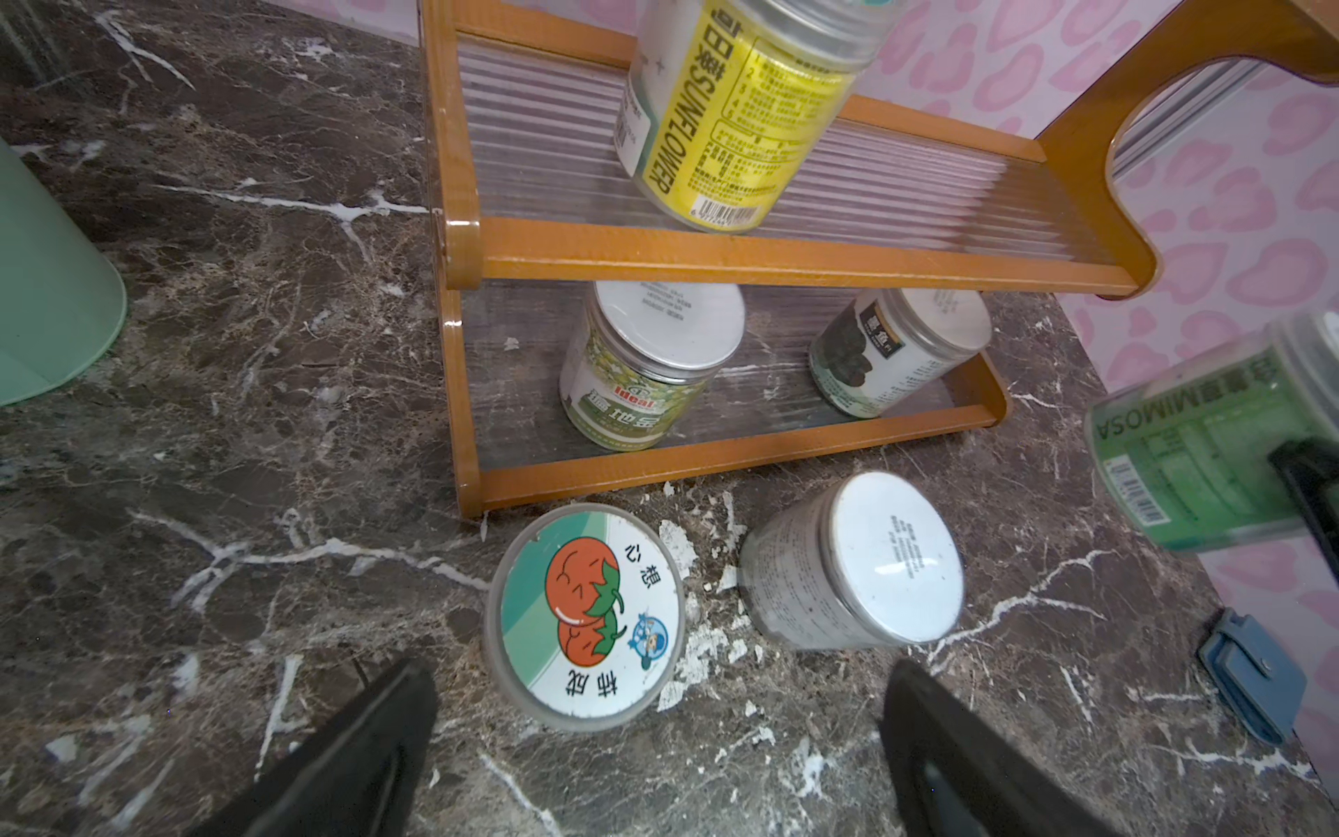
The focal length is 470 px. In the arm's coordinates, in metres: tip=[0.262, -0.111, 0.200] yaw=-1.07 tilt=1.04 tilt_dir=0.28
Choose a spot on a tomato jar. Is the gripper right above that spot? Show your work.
Tomato jar: at (587, 616)
Where the gripper would land: (564, 697)
Gap right in the picture ~ 0.008 m
Gap up in the picture ~ 0.027 m
Picture right, in the arm's axes = (cos(yaw), sin(yaw)) = (cos(-1.07), sin(-1.07)) = (0.480, -0.877)
Picture up, in the arm's axes = (-sin(yaw), cos(yaw)) = (0.877, 0.480)
Move = gap right * picture right + gap up * picture up = 0.008 * (0.480, -0.877) + 0.027 * (0.877, 0.480) = (0.028, 0.006) m
Goal = tip + move = (0.262, -0.111) + (0.028, 0.006) = (0.290, -0.105) m
Length of the move = sqrt(0.028**2 + 0.006**2) = 0.029 m
Lined up (within 0.02 m)? 0.029 >= 0.02, so no
